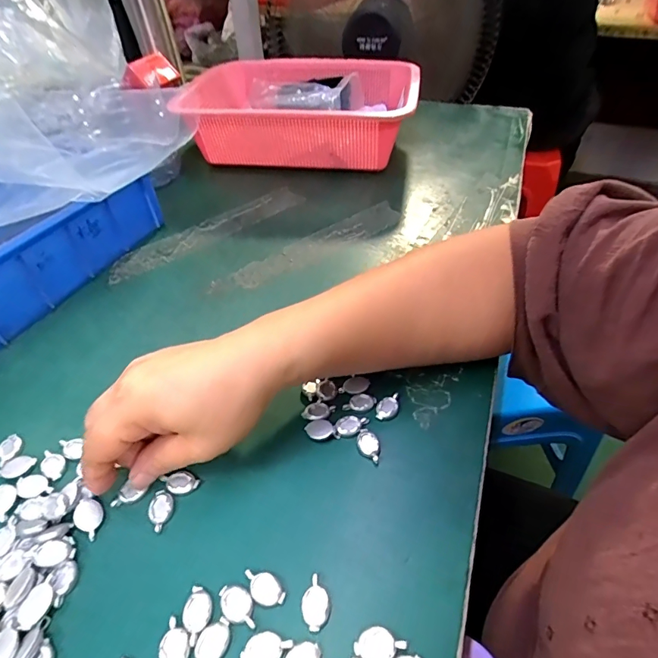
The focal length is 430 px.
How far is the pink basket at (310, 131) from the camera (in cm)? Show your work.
Opposite edges: (168, 104), (413, 114)
Actual span ≈ 33.0 cm
Apparent span = √((413 − 168)² + (114 − 104)²) = 245 px
Distance from the camera = focal length × actual span ÷ apparent span = 430 × 33.0 ÷ 245 = 57.9 cm
